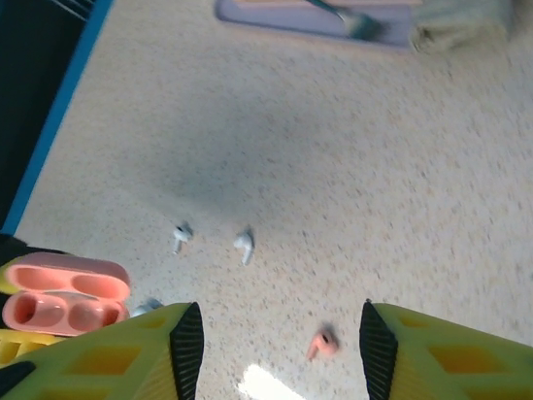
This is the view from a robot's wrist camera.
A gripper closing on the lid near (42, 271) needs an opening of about 0.019 metres.
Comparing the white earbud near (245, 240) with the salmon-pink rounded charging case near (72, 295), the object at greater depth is the white earbud.
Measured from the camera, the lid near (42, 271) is 0.190 metres away.
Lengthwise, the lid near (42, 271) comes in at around 0.057 metres.
